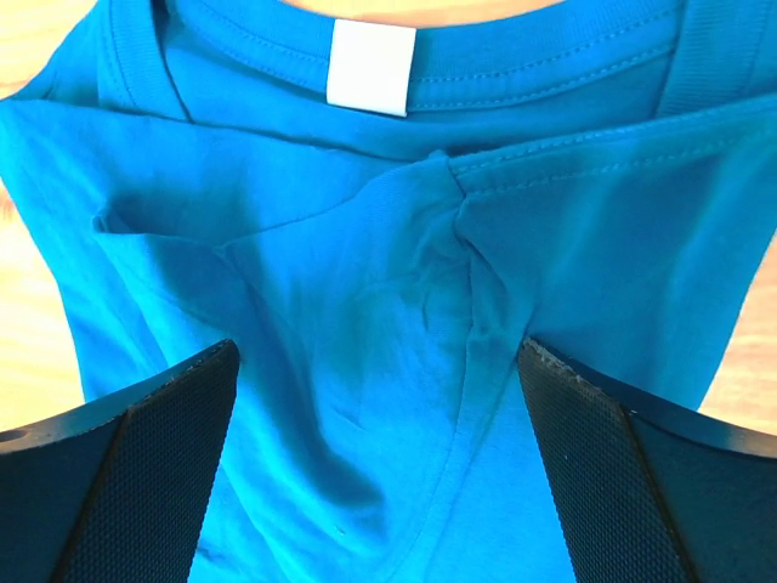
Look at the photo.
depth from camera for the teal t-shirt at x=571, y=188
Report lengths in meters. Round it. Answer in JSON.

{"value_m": 0.13}

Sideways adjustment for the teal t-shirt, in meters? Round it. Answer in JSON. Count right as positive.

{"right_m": 0.05}

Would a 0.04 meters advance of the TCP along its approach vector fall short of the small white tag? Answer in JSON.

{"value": true}

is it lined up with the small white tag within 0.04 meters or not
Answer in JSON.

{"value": false}

